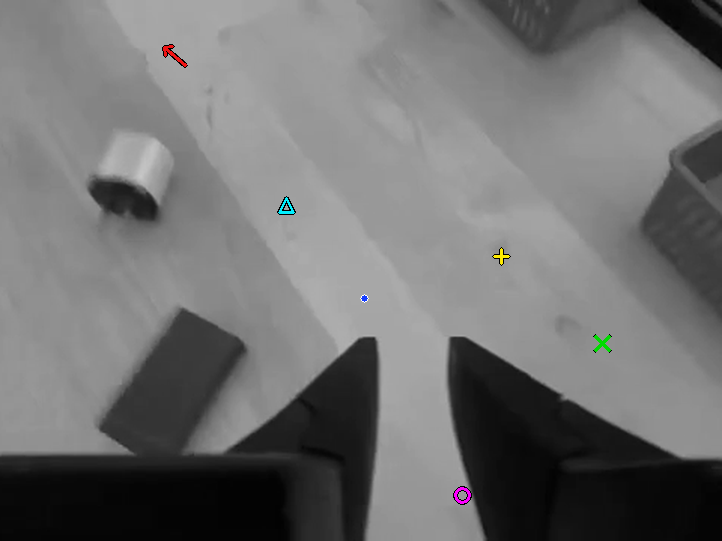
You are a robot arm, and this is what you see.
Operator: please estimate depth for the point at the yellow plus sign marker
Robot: 24.6 centimeters.
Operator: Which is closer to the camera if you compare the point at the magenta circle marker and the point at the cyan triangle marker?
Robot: The point at the magenta circle marker.
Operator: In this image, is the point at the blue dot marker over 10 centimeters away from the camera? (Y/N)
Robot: Y.
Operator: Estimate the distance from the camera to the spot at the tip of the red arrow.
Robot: 30.7 centimeters.
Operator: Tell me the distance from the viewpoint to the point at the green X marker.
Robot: 22.7 centimeters.
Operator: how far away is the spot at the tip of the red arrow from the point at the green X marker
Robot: 30.6 centimeters.
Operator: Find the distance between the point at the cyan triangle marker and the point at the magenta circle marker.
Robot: 16.4 centimeters.
